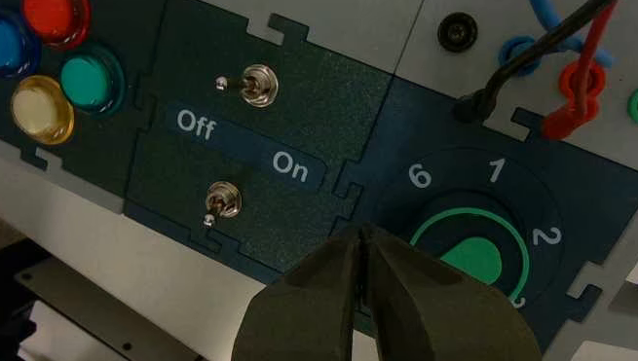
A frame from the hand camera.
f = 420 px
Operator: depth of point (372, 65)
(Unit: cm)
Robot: approximately 15.4 centimetres
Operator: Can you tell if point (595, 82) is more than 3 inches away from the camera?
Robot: yes
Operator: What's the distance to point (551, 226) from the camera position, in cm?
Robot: approximately 15.2 centimetres
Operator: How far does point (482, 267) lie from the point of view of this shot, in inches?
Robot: approximately 5.6 inches
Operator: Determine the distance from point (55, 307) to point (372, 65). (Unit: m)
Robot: approximately 0.491 metres
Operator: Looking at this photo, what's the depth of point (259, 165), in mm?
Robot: approximately 178 millimetres
